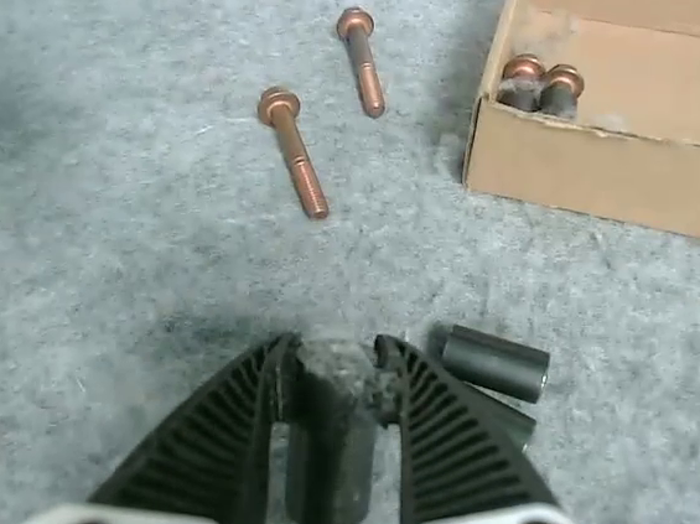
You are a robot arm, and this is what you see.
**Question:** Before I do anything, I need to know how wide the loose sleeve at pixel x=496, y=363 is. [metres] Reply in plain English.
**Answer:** The loose sleeve at pixel x=496, y=363 measures 0.017 meters across.

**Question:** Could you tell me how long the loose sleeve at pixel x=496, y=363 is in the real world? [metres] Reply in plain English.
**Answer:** Along its longest axis, the loose sleeve at pixel x=496, y=363 measures 0.041 meters.

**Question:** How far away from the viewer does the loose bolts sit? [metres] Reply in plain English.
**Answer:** The depth of the loose bolts is 0.246 meters.

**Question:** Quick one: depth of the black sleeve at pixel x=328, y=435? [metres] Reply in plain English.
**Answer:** The black sleeve at pixel x=328, y=435 sits 0.105 meters from the camera.

